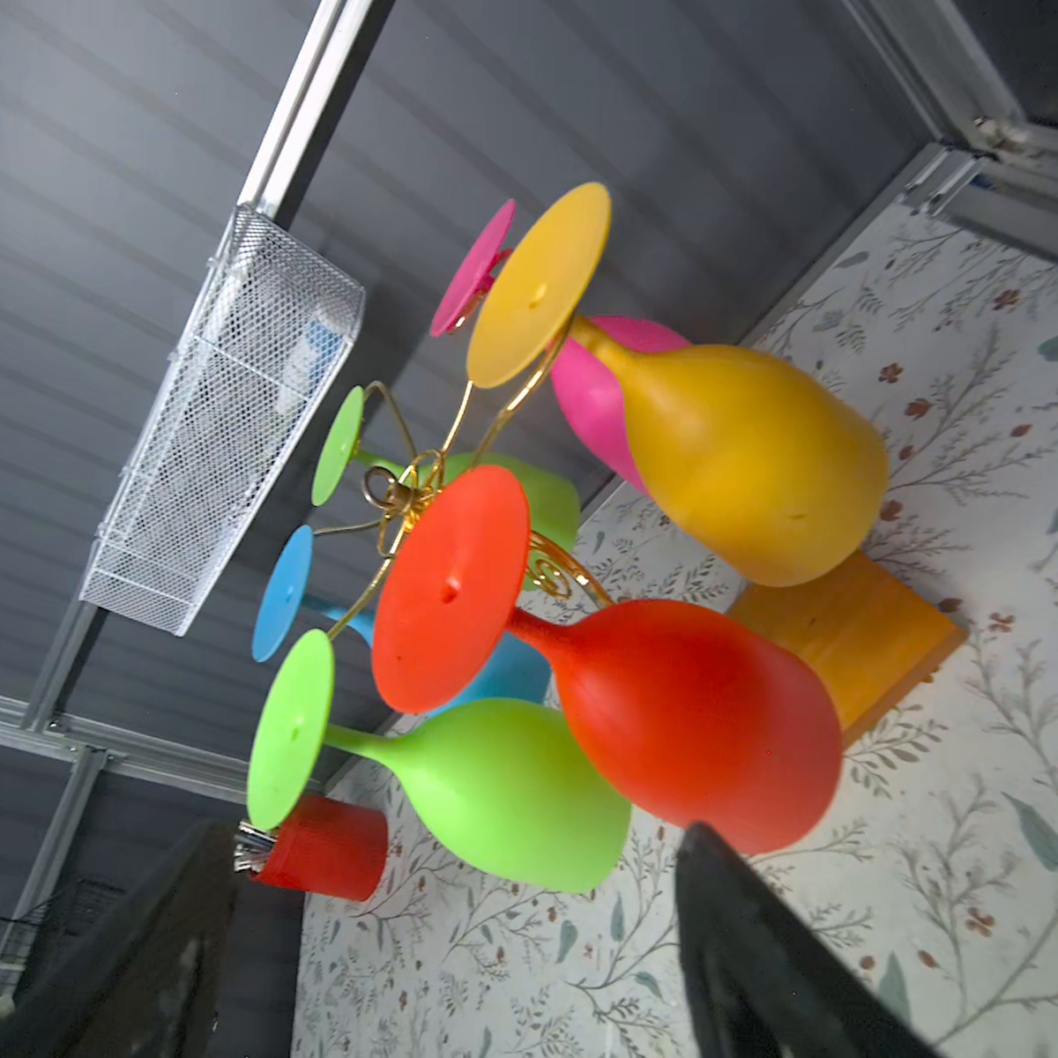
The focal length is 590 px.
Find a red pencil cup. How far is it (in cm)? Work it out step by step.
Pixel: (333, 839)
Opposite edges: (277, 836), (385, 863)
Apparent size = sqrt((385 - 277)^2 + (863 - 836)^2) = 111 px
Real size: about 14.8 cm
Distance = focal length * real size / apparent size = 590 * 14.8 / 111 = 78.7 cm
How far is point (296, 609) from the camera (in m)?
0.30
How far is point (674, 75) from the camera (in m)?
0.48
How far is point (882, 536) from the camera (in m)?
0.41
